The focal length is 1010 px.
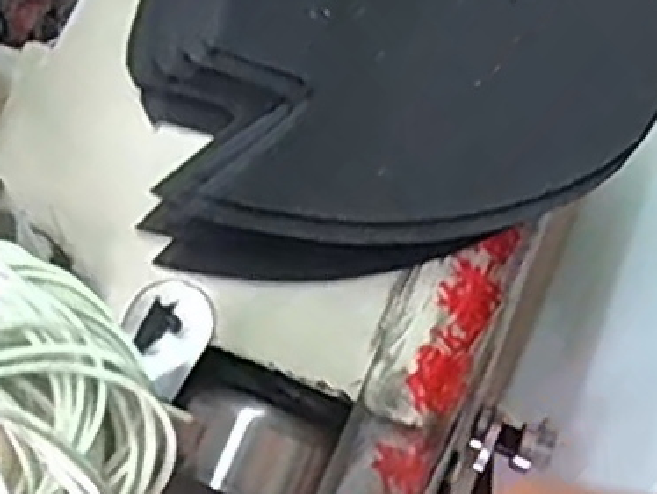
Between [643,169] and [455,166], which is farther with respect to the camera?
[643,169]

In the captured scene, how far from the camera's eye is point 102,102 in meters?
0.419

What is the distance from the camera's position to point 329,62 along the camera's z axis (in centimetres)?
40.1

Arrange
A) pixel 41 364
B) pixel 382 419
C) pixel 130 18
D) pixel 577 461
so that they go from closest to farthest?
pixel 41 364
pixel 382 419
pixel 130 18
pixel 577 461

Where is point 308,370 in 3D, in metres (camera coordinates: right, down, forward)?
(-0.008, 0.047, 0.388)

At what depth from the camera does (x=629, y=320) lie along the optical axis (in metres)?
0.544

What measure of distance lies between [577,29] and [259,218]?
0.148 m

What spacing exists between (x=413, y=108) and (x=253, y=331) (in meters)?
0.107

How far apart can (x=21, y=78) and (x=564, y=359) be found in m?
0.307

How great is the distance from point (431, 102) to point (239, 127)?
7.8 cm

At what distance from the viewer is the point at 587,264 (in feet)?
1.829

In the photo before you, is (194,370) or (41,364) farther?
(194,370)

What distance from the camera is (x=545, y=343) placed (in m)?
0.543

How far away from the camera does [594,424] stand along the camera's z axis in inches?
20.62

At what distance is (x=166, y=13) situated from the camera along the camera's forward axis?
42.1 cm

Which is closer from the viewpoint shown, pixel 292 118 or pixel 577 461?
pixel 292 118

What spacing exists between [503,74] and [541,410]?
0.672ft

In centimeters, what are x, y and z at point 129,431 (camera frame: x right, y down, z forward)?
(-4.0, 3.7, 20.6)

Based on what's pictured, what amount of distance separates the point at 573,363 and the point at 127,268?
10.07 inches

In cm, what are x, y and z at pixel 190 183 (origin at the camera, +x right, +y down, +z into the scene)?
(-5.4, -2.5, 40.1)

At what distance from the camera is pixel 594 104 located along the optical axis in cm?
39.2

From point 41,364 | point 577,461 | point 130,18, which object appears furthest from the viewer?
point 577,461

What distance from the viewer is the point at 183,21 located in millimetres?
413
